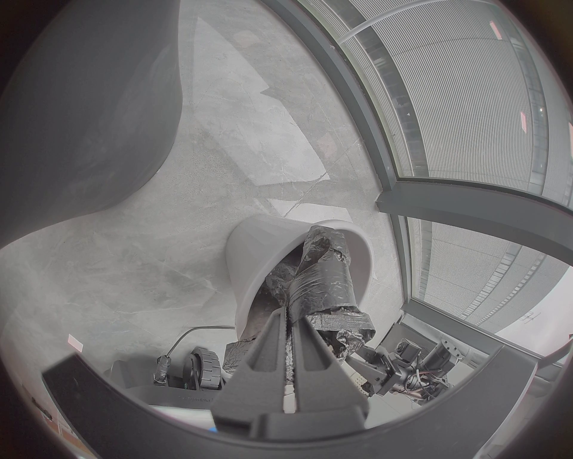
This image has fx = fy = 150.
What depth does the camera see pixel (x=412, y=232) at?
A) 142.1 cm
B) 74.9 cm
B)
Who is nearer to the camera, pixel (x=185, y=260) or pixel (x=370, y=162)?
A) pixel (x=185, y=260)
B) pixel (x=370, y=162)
A)
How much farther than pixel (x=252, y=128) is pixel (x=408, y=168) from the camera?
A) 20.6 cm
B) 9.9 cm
A)
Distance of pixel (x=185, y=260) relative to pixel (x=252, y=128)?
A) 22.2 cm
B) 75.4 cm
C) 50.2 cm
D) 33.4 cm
D)
